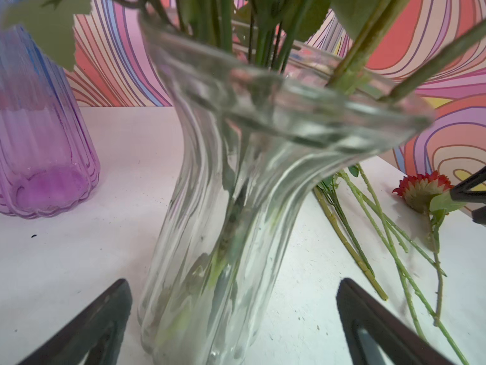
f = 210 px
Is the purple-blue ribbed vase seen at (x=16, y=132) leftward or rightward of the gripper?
left

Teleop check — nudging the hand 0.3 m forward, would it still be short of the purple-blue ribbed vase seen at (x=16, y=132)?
no

